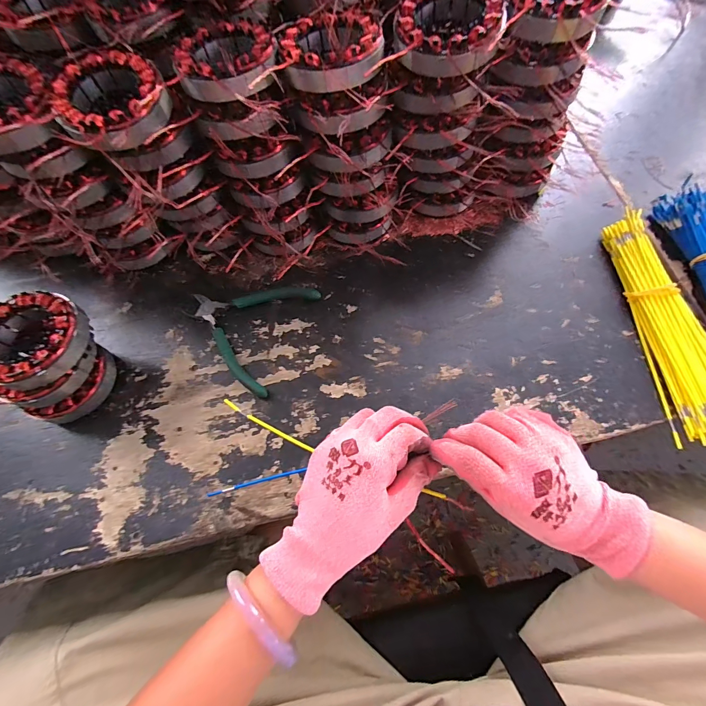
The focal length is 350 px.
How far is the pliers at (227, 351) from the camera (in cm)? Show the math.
Edges: (193, 297), (321, 297)
Real size across the view ≈ 14.3 cm
Apparent size = 321 - 193 = 128 px
Depth = focal length * real size / apparent size = 350 * 14.3 / 128 = 39.1 cm
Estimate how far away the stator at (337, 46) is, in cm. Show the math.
Edges: (278, 48), (384, 48)
Real size across the view ≈ 8.9 cm
Apparent size = 384 - 278 = 106 px
Depth = focal length * real size / apparent size = 350 * 8.9 / 106 = 29.4 cm
